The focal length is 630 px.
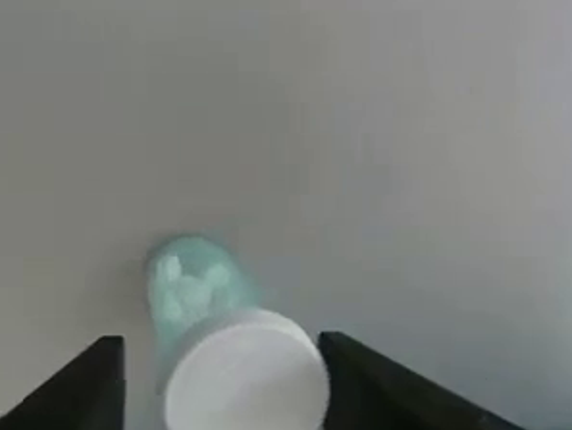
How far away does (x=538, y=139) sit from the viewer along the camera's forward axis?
161 mm

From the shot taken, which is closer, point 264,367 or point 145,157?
point 264,367

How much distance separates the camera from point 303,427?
3.56 inches

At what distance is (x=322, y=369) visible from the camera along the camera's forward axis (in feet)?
0.293

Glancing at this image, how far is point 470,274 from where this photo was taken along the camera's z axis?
166 millimetres

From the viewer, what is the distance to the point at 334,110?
14.6cm

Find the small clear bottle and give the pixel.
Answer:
[235,390]

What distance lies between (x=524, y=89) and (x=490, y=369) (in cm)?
7.2

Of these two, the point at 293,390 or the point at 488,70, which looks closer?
the point at 293,390

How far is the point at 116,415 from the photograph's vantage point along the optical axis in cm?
8.6

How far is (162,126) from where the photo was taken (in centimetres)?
13.5

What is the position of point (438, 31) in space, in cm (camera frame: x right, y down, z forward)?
(3.2, -4.0, 14.7)

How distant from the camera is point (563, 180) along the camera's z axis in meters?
0.165

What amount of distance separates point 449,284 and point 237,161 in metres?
0.064

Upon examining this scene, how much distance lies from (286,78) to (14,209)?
6.6 centimetres

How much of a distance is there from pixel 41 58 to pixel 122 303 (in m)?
0.057

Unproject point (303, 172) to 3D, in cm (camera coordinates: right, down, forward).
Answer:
(0.3, -1.0, 14.8)

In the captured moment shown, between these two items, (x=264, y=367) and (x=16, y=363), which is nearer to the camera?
(x=264, y=367)
